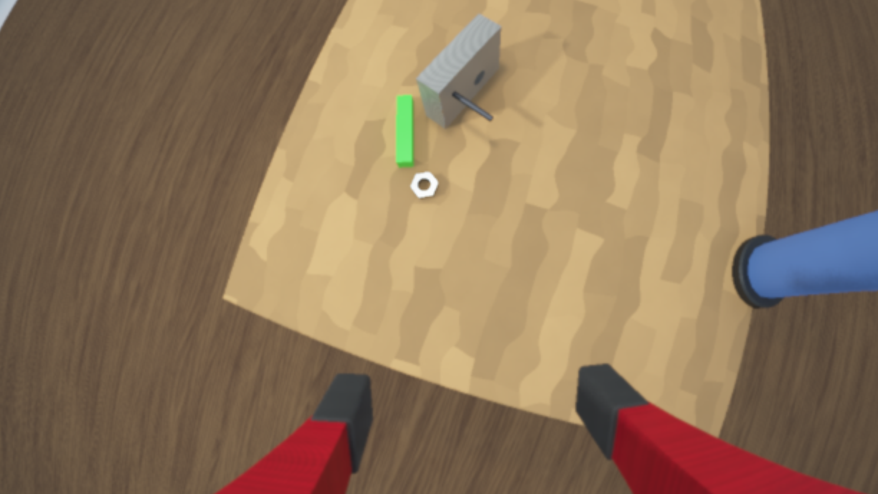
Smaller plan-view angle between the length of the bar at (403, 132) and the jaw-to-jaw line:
90 degrees
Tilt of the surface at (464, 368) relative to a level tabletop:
0 degrees
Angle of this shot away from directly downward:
10 degrees
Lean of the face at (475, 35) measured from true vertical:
90 degrees
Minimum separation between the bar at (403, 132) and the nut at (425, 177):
1.5 centimetres
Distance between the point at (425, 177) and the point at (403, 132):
5.9 centimetres
